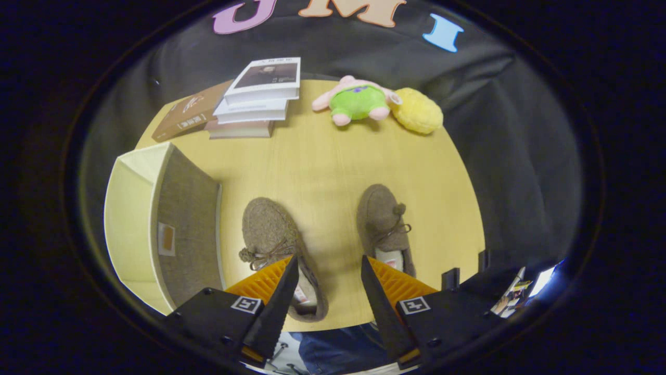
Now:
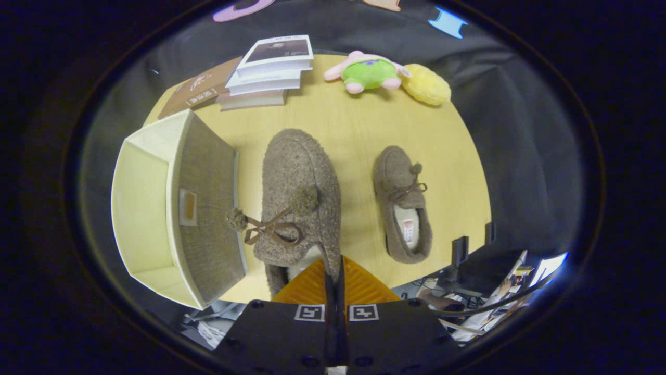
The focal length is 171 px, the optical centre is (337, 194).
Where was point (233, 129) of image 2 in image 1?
[218, 162]
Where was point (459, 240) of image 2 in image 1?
[449, 273]
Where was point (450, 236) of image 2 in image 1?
[440, 269]
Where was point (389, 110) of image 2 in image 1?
[377, 142]
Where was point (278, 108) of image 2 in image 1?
[264, 140]
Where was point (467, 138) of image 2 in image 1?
[459, 166]
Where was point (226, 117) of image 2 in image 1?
[213, 147]
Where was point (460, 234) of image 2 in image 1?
[450, 266]
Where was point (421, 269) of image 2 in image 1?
hidden
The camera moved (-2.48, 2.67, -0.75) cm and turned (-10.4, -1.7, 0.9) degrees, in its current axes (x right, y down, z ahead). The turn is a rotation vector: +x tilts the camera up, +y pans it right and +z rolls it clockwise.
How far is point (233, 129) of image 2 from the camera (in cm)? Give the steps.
Match in image 1: (218, 162)
Lens distortion: too large to triangulate
Depth ~ 30.2 cm
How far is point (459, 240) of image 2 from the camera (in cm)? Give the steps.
Match in image 1: (449, 273)
Lens distortion: too large to triangulate
Depth ~ 32.1 cm
